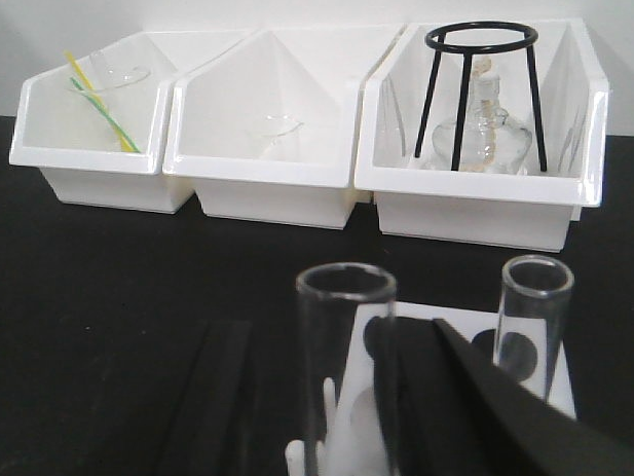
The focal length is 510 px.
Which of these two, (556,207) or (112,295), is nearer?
(556,207)

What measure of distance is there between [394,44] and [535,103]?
0.444ft

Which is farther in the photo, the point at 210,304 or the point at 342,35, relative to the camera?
the point at 342,35

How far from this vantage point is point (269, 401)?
0.912ft

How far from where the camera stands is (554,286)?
0.444 ft

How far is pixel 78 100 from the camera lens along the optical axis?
0.487m

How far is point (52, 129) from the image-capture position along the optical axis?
470 millimetres

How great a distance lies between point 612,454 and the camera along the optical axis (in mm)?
63

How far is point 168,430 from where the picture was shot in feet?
0.240

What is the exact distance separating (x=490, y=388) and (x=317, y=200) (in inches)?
12.61

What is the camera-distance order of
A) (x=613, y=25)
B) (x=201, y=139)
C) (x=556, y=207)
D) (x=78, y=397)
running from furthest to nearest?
(x=613, y=25)
(x=201, y=139)
(x=556, y=207)
(x=78, y=397)

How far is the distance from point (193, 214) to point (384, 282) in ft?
1.216

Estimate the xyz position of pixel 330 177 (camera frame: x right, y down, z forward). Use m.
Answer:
(0.010, -0.043, 0.360)

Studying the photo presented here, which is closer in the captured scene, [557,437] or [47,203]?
[557,437]

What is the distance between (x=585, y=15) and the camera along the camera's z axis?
1.484ft

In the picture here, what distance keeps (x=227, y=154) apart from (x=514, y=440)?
415 mm

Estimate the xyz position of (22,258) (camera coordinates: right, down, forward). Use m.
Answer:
(-0.241, 0.017, 0.419)

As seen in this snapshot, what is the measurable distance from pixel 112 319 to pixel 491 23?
0.364 meters

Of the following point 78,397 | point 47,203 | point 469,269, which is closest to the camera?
point 78,397

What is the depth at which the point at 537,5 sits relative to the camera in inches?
18.07

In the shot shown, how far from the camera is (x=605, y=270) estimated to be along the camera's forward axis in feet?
1.114

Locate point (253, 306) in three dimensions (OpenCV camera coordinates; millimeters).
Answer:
(-43, 46, 342)
